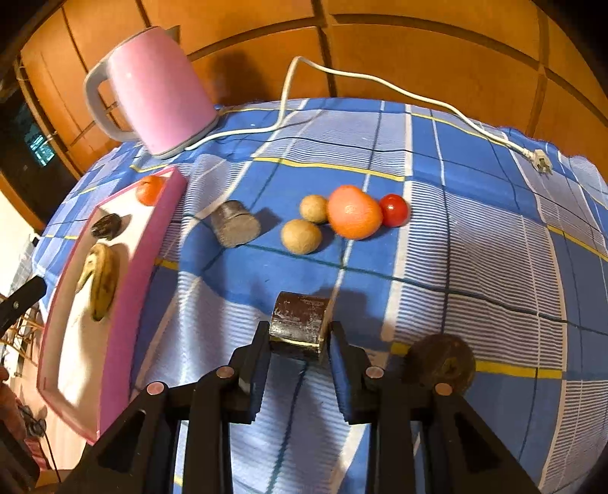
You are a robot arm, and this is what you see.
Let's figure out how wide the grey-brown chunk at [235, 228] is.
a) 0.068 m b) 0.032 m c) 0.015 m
b)
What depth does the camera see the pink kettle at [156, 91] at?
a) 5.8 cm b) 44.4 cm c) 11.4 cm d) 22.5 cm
d)
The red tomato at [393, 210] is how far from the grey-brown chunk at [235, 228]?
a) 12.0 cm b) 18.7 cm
a)
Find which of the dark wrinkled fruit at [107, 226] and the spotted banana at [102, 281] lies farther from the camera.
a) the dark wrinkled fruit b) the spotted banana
a)
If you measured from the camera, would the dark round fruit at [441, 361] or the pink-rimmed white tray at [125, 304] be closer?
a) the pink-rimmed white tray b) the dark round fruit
b)
